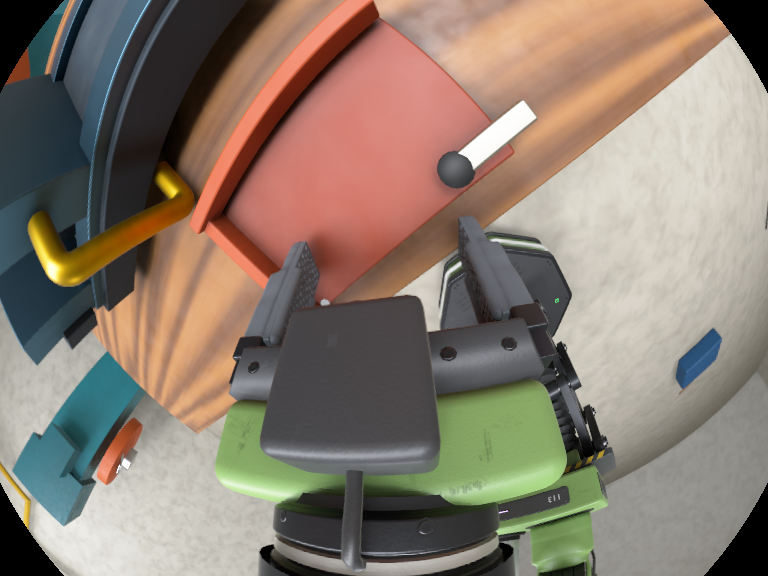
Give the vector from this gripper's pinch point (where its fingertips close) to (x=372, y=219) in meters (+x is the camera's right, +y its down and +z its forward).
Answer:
(-0.007, -0.016, -0.004)

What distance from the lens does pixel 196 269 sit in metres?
0.211

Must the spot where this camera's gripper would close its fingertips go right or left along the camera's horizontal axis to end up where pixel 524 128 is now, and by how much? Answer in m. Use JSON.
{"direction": "right", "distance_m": 0.071}

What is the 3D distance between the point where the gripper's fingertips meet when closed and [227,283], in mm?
159

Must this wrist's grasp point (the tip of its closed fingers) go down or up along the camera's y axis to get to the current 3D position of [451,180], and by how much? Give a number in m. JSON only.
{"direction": "up", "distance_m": 0.029}

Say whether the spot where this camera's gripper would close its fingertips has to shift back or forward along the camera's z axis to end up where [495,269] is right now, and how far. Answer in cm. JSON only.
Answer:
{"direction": "back", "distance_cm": 5.4}

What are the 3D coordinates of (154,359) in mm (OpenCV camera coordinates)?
(-451, 141, 355)

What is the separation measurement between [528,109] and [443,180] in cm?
6.2

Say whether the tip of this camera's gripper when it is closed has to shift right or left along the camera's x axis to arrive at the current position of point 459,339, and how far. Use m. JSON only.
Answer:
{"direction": "right", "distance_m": 0.021}

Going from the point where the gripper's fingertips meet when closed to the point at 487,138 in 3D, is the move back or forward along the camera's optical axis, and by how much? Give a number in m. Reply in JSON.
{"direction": "back", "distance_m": 0.049}

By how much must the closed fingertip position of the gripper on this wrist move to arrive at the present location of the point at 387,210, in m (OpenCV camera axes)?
(0.002, -0.020, -0.008)

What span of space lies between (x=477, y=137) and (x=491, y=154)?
0.037 ft

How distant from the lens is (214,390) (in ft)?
1.134

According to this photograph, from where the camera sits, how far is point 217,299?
0.227 metres

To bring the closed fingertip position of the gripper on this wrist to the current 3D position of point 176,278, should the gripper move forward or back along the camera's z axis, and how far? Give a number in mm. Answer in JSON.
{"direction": "forward", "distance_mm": 67}

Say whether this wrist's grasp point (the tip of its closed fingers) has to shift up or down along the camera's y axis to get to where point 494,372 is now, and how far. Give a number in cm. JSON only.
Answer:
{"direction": "down", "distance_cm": 4.7}

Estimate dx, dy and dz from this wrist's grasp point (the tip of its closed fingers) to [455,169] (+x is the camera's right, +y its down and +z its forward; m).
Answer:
(0.036, -0.034, -0.039)

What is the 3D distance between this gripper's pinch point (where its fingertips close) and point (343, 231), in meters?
0.028

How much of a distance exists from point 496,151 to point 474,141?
1.2 centimetres

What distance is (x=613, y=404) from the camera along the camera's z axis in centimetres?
153.3
